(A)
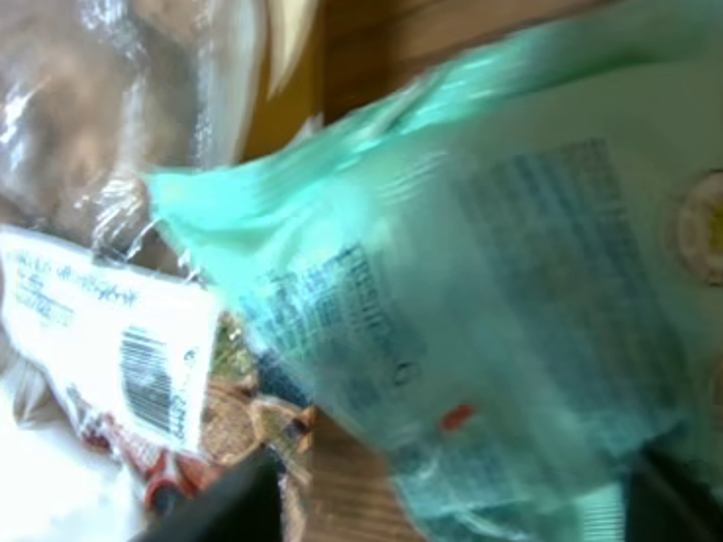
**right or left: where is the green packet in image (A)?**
Right

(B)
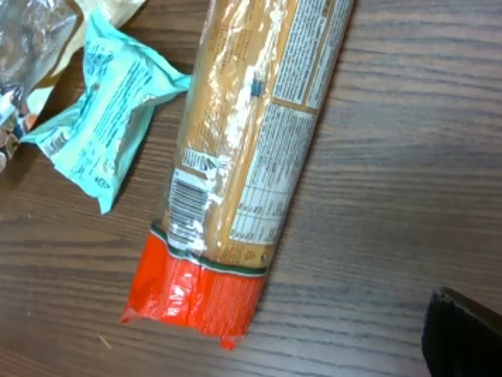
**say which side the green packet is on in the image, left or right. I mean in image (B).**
Left

